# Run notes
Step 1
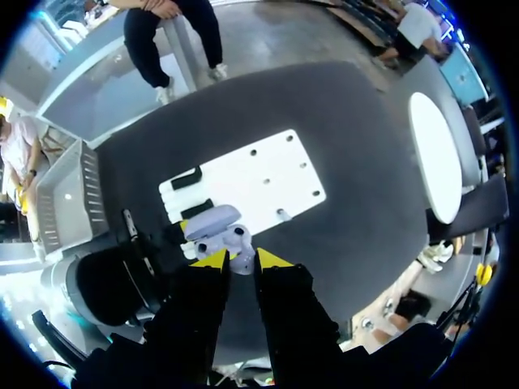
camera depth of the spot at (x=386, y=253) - 12 in
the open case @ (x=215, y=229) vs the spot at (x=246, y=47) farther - the spot at (x=246, y=47)
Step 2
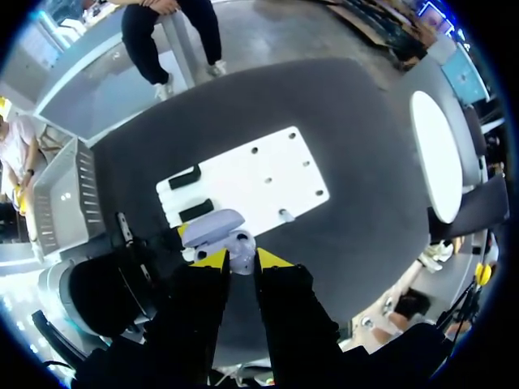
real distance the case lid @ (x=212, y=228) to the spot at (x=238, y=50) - 67 in
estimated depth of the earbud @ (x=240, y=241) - 4 in
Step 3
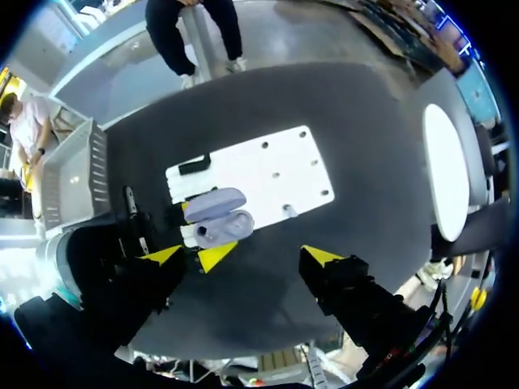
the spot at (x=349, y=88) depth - 13 in
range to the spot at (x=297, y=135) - 12 in
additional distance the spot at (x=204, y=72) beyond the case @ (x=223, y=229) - 29 in
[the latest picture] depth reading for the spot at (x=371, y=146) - 13 in
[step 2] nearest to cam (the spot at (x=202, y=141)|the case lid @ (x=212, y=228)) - the case lid @ (x=212, y=228)
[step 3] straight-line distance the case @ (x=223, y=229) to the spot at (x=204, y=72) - 42 in
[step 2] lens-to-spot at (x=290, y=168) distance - 12 in
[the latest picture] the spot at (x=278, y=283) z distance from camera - 11 in
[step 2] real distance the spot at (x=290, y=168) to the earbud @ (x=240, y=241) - 9 in
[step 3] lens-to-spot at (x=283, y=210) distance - 12 in
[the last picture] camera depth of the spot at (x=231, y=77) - 13 in
